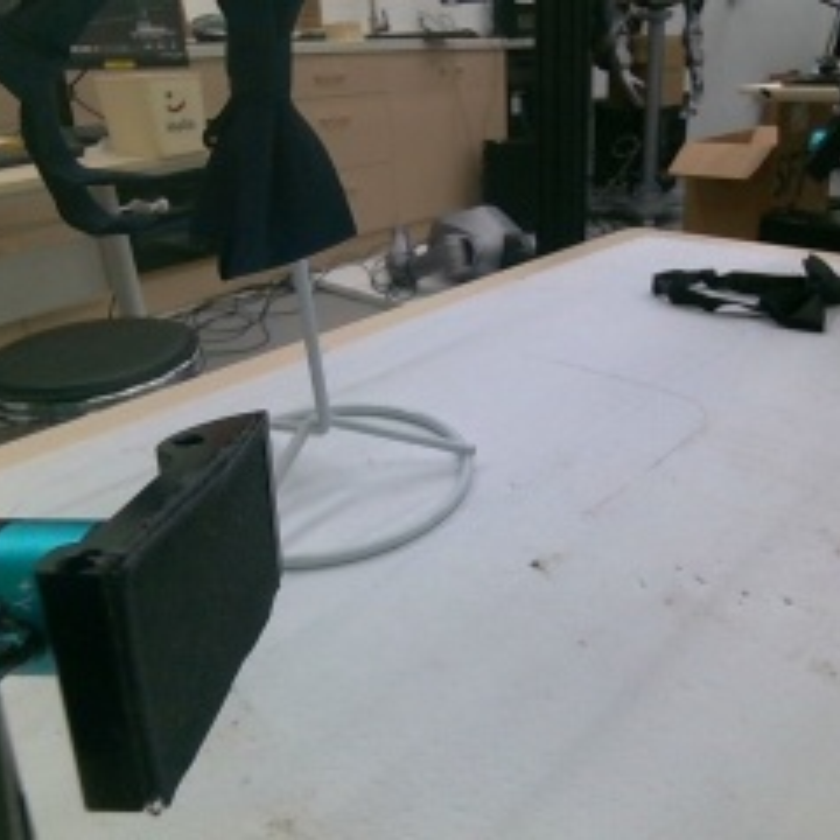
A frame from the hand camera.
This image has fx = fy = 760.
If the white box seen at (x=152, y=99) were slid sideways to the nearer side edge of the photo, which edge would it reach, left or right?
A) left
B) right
A
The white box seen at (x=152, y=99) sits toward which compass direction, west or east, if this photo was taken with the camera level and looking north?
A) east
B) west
B
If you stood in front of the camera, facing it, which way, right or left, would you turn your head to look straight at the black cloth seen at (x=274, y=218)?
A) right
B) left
A
